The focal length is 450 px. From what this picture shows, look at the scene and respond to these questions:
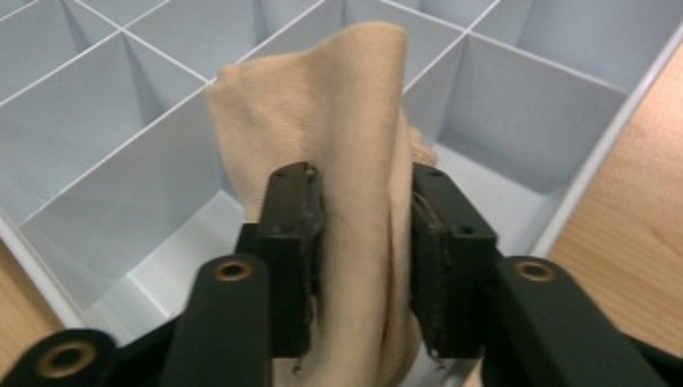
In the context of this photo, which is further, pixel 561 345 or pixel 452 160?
pixel 452 160

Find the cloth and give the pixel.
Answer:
(348, 121)

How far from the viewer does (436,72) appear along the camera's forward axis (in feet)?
0.553

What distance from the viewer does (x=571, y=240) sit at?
0.592 ft

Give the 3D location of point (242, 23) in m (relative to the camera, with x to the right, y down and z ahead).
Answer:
(-0.055, -0.094, 0.240)

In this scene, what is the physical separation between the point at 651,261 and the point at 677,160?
0.055 metres

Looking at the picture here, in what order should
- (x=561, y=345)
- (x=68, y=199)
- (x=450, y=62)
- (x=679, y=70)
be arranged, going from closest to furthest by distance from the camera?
(x=561, y=345) → (x=68, y=199) → (x=450, y=62) → (x=679, y=70)

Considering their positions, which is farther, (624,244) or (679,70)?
(679,70)

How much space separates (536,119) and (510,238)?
0.158 feet

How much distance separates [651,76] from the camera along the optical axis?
0.408 ft

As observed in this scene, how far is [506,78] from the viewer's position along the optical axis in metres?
0.173

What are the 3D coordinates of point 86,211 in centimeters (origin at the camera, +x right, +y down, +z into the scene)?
(-8.8, 0.6, 14.9)

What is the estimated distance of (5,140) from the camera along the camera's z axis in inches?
6.72

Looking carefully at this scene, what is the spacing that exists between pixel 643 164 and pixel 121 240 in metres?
0.220

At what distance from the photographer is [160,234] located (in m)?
0.185

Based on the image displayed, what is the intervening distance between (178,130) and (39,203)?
0.285ft

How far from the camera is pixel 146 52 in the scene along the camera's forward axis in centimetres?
18.4

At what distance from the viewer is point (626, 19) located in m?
0.197
